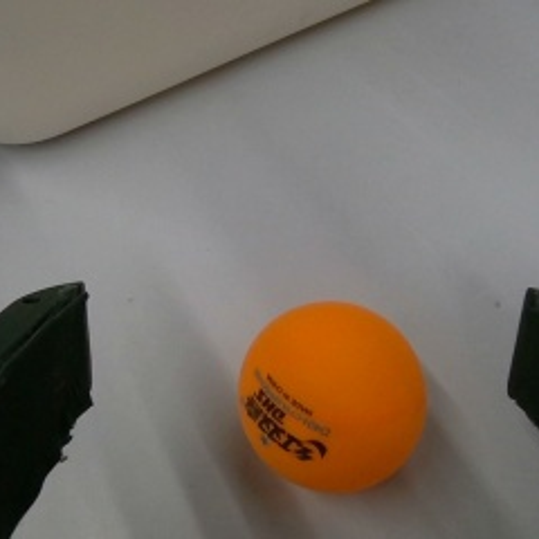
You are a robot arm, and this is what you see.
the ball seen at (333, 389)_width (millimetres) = 38
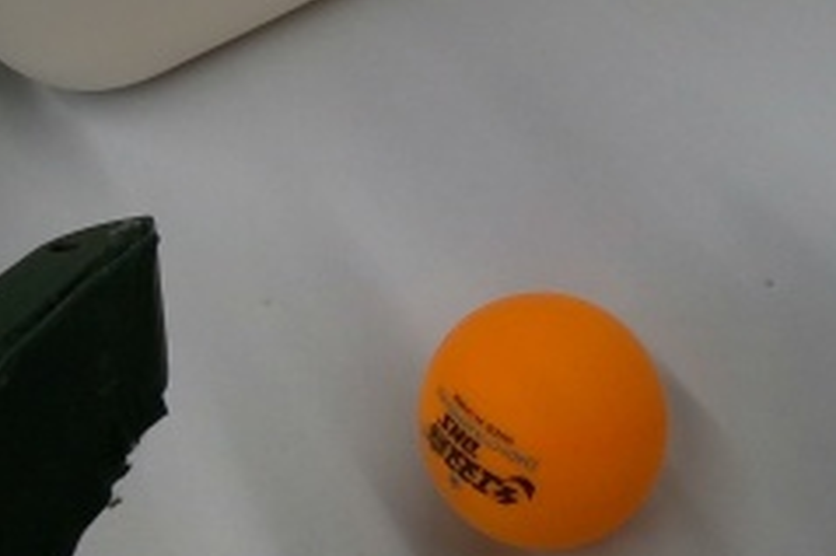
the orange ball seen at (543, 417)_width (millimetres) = 38
